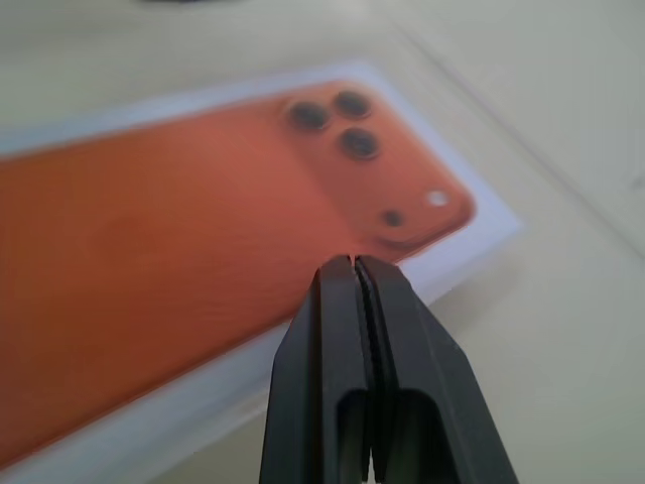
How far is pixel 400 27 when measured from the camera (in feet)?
0.857

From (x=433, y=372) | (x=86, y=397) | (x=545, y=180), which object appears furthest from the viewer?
(x=545, y=180)

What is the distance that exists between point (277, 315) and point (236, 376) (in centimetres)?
1.7

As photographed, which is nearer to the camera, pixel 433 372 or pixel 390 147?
pixel 433 372

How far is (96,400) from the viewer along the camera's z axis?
0.082 m

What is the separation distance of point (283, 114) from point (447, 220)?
0.066 metres

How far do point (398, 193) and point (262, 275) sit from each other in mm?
55

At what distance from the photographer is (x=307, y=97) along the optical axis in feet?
0.474

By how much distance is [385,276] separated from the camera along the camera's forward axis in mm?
79

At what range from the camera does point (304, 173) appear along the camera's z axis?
126 millimetres

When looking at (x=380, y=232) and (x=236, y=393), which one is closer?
(x=236, y=393)

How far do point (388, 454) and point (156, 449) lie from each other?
0.158 ft

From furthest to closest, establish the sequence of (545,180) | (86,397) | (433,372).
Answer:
(545,180) → (86,397) → (433,372)

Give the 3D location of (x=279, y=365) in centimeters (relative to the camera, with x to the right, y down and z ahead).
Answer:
(-0.6, 2.0, 6.4)

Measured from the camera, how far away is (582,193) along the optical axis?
209mm

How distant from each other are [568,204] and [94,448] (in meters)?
0.222

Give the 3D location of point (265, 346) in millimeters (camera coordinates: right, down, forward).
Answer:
(-12, 25, 94)

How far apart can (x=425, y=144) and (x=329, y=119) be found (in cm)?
3.6

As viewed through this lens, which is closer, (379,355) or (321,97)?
(379,355)

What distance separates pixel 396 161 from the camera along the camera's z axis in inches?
5.41

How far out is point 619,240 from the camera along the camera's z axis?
19.6cm

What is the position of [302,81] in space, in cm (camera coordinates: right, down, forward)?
(-0.5, -6.0, 14.8)

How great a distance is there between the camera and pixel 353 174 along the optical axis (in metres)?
0.131
